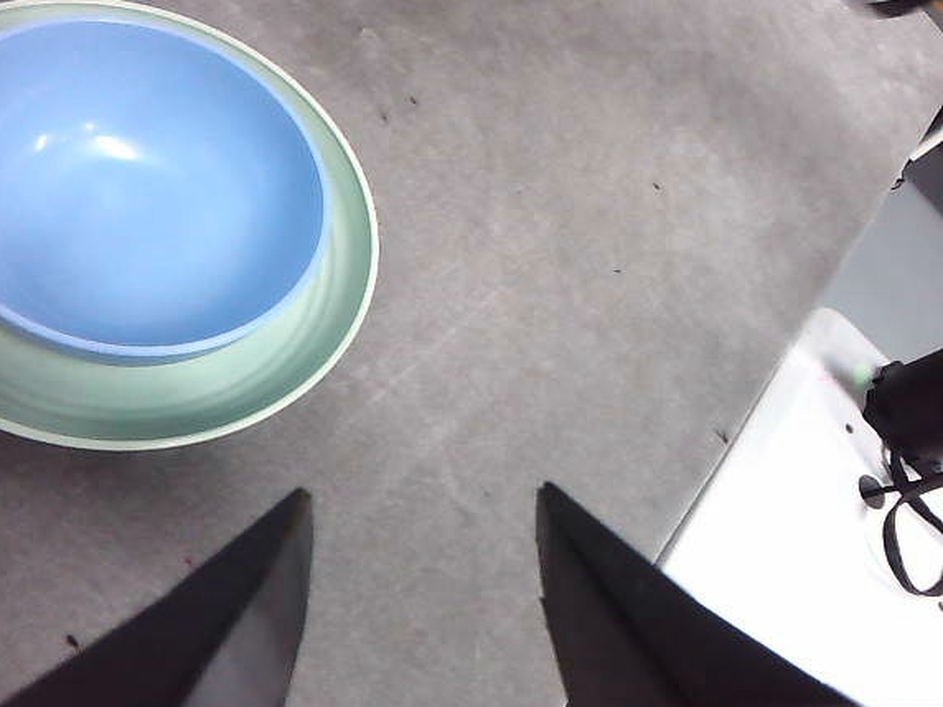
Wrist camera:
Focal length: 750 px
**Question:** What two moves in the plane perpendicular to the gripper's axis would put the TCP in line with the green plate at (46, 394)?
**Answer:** Left: 0.123 meters, down: 0.033 meters

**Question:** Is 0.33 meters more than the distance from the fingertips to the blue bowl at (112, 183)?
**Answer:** Yep

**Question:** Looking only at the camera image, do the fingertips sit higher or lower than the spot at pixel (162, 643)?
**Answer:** Higher

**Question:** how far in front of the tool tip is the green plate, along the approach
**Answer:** 0.113 meters

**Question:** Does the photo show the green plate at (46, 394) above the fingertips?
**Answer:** Yep

